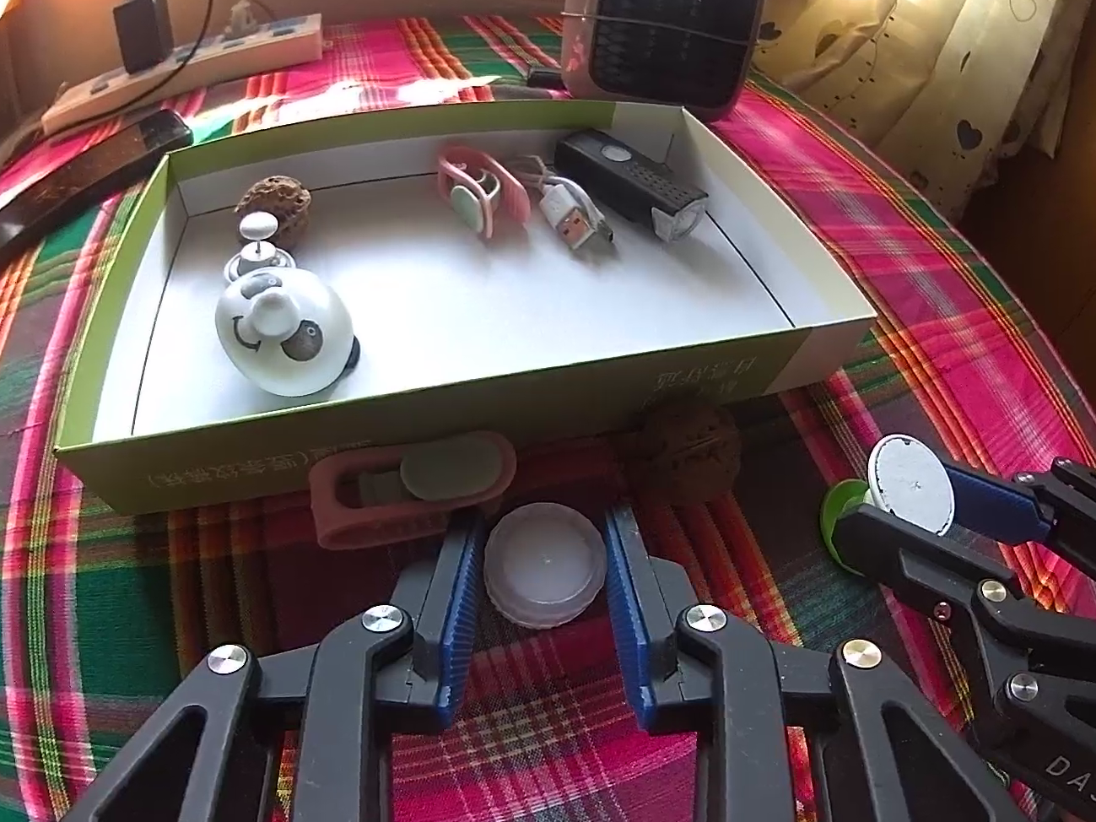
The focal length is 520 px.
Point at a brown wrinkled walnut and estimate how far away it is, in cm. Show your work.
Location: (689, 451)
Edge pixels: (685, 395), (685, 504)
Size in the image = 504 - 395 = 109 px
Physical size: about 2.8 cm
Distance from the camera = focal length * physical size / size in the image = 520 * 2.8 / 109 = 13.4 cm
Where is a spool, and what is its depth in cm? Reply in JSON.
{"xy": [909, 495], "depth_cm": 11.4}
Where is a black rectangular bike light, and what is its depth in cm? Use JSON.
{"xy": [630, 186], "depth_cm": 19.3}
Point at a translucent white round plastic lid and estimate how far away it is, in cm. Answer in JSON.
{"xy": [543, 575], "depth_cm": 10.5}
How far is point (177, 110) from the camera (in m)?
0.26
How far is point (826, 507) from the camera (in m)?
0.14
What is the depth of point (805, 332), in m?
0.14
